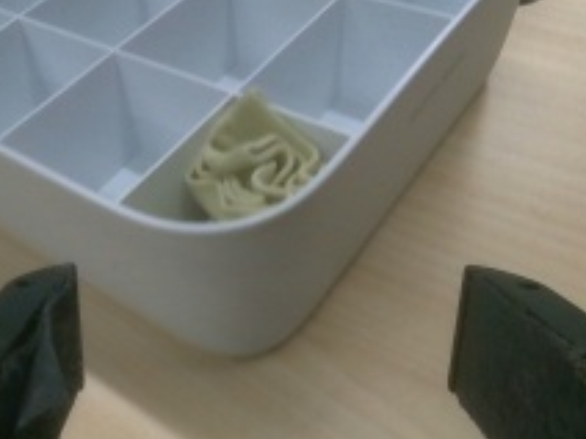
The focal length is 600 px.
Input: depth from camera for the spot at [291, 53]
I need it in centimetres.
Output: I'd estimate 24.8 centimetres.
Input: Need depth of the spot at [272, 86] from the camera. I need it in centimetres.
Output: That's 24.3 centimetres.
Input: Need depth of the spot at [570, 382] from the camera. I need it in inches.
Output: The camera is 3.0 inches from the spot at [570, 382].
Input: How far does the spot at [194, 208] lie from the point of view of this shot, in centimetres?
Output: Approximately 22.2 centimetres.
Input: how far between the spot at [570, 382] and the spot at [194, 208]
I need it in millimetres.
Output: It comes to 163 millimetres.
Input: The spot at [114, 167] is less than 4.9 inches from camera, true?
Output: no
